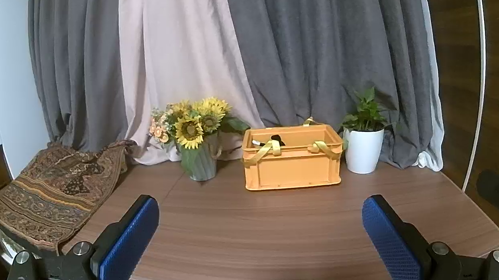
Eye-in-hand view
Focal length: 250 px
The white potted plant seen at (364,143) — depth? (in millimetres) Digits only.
724

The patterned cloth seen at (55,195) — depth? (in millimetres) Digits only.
633

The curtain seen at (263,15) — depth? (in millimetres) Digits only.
760

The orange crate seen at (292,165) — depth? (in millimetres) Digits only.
705

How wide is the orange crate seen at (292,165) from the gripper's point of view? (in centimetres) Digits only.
29.2

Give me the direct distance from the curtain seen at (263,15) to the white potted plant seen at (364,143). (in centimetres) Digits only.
52.8

